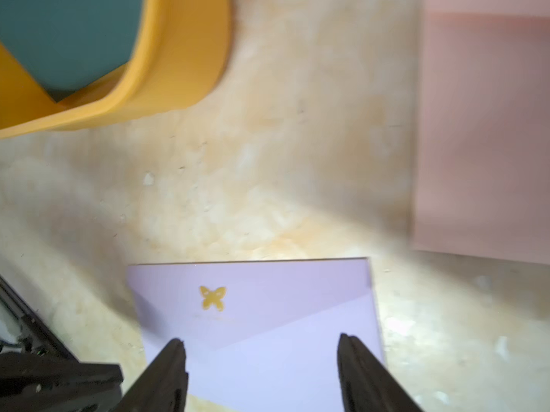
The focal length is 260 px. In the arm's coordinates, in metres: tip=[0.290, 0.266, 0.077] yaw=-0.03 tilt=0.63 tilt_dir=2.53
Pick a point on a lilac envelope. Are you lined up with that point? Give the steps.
Lilac envelope: at (262, 348)
Where the gripper would land, going straight down: (322, 284)
Error right in the picture ≈ -0.041 m
Error up in the picture ≈ -0.054 m
Picture right, in the arm's axes = (cos(yaw), sin(yaw)) = (cos(-0.03), sin(-0.03)) = (1.000, -0.030)
Picture up, in the arm's axes = (-sin(yaw), cos(yaw)) = (0.030, 1.000)
Move = error right × picture right + error up × picture up = -0.041 × (1.000, -0.030) + (-0.054) × (0.030, 1.000) = (-0.043, -0.053) m
Goal = tip + move = (0.290, 0.266) + (-0.043, -0.053) = (0.247, 0.213) m
Distance to move = √((-0.043)² + (-0.053)²) = 0.068 m
Lined up (within 0.02 m)? 0.068 ≥ 0.02, so no
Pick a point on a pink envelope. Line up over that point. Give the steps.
Pink envelope: at (528, 184)
Where the gripper would land, going straight down: (322, 284)
Error right in the picture ≈ 0.081 m
Error up in the picture ≈ 0.058 m
Picture right, in the arm's axes = (cos(yaw), sin(yaw)) = (cos(-0.03), sin(-0.03)) = (1.000, -0.030)
Picture up, in the arm's axes = (-sin(yaw), cos(yaw)) = (0.030, 1.000)
Move = error right × picture right + error up × picture up = 0.081 × (1.000, -0.030) + 0.058 × (0.030, 1.000) = (0.083, 0.056) m
Goal = tip + move = (0.290, 0.266) + (0.083, 0.056) = (0.373, 0.322) m
Distance to move = √(0.083² + 0.056²) = 0.100 m
Lined up to begin with (within 0.02 m)? 0.100 ≥ 0.02, so no
